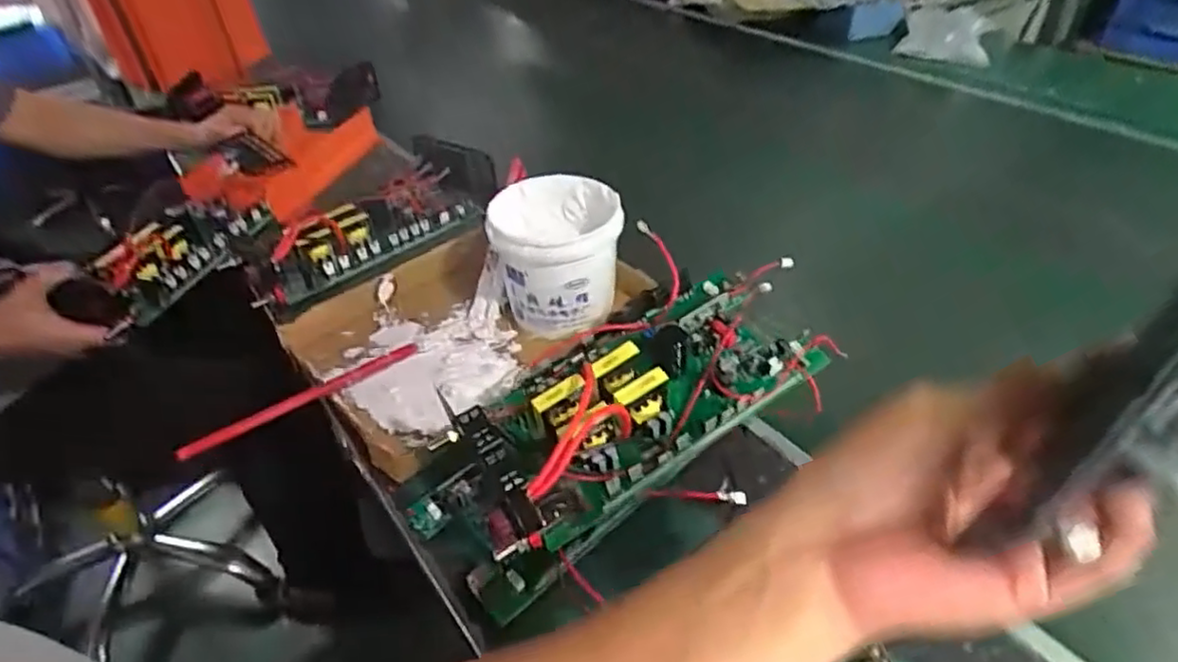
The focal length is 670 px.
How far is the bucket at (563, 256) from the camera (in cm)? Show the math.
Edges: (553, 174), (552, 339)
True span ≈ 16.2 cm
Span in the image = sqrt((553 - 552)^2 + (339 - 174)^2) = 165 px
Distance = focal length * true span / span in the image = 670 * 16.2 / 165 = 65.8 cm
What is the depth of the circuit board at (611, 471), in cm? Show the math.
Edges: (429, 538), (750, 276)
True span ≈ 31.2 cm
Span in the image = sqrt((750 - 429)^2 + (538 - 276)^2) = 414 px
Distance = focal length * true span / span in the image = 670 * 31.2 / 414 = 50.5 cm
